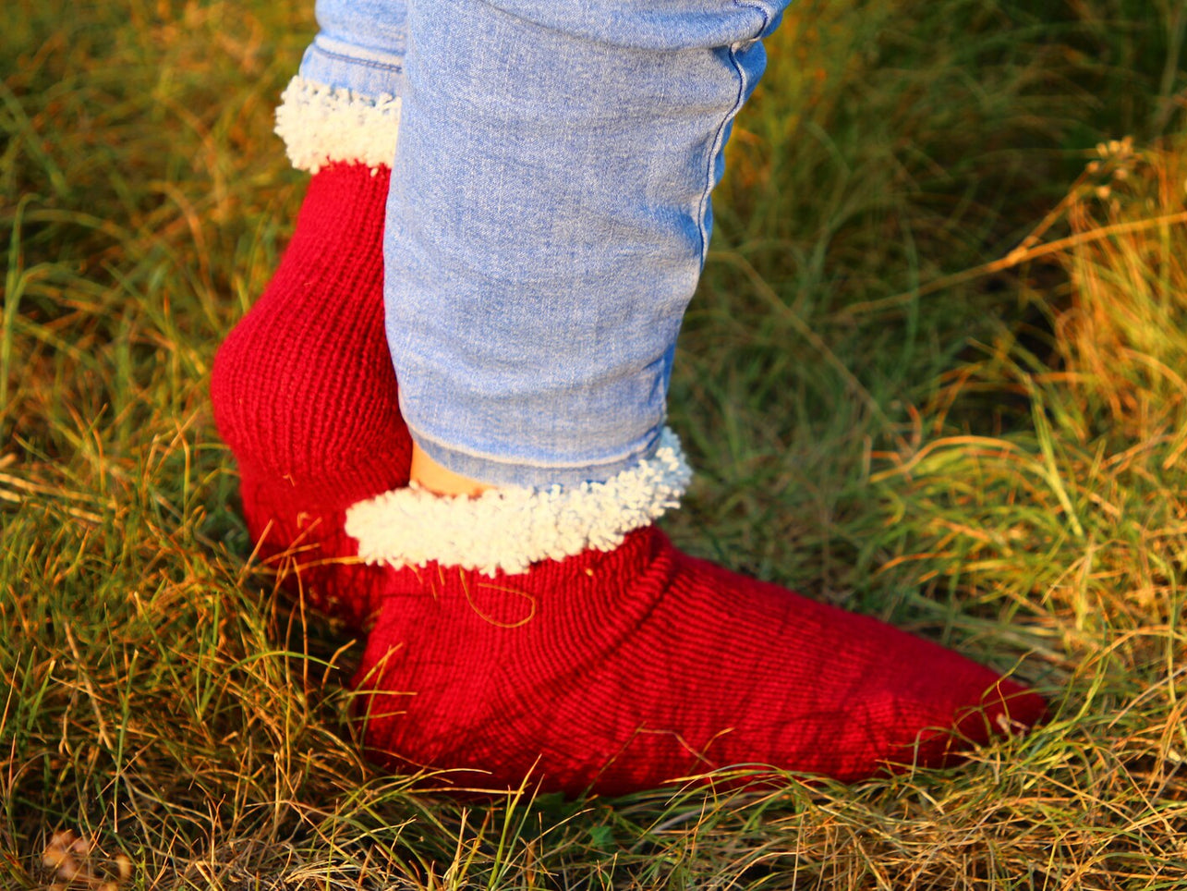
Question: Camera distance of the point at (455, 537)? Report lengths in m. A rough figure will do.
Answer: 0.56 m.

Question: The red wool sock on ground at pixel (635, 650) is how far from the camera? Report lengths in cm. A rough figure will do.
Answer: 62 cm.

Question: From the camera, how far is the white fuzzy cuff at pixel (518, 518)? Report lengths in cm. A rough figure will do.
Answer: 55 cm.

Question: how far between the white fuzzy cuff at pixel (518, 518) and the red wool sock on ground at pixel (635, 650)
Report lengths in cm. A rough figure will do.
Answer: 10 cm.

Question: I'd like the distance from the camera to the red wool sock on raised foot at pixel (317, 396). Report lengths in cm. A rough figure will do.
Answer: 55 cm.

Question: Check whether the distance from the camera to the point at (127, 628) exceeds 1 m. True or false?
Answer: False.

